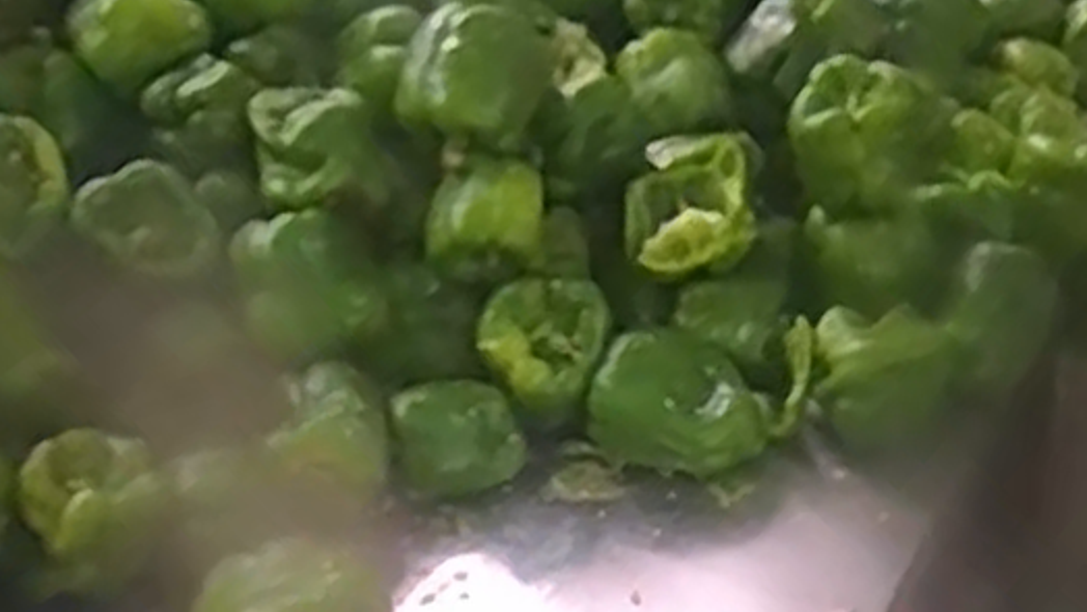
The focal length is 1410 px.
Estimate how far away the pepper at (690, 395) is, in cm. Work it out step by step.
Endpoints: (585, 410), (771, 410)
True size ≈ 11.8 cm
Size in pixels = 771 − 585 = 186 px
Depth = focal length × true size ÷ size in pixels = 1410 × 11.8 ÷ 186 = 89.5 cm
